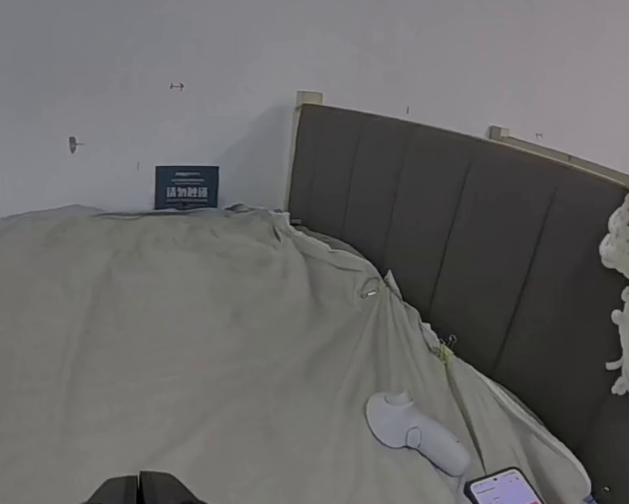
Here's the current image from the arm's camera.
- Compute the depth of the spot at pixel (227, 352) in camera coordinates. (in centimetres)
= 57.0
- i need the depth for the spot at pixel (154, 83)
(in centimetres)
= 108.7
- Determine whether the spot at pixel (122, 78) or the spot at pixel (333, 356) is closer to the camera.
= spot at pixel (333, 356)
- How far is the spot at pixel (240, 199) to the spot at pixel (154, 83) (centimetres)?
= 40.5
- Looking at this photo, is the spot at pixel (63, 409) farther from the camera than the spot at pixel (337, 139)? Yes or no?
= no
